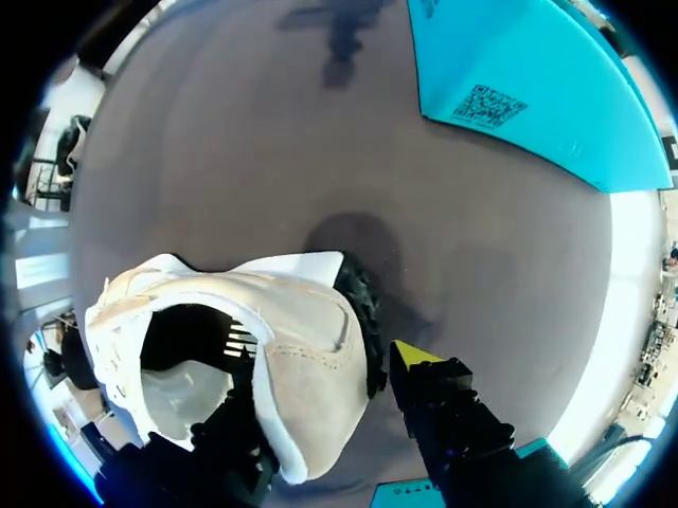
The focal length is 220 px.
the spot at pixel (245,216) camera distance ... 15 centimeters
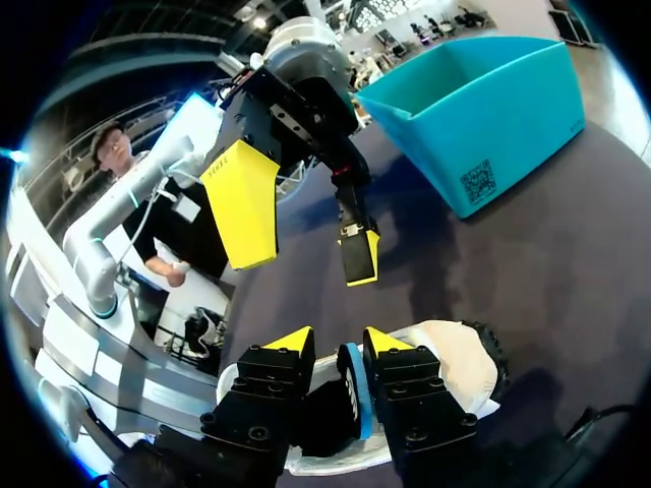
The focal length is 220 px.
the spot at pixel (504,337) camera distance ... 13 centimeters
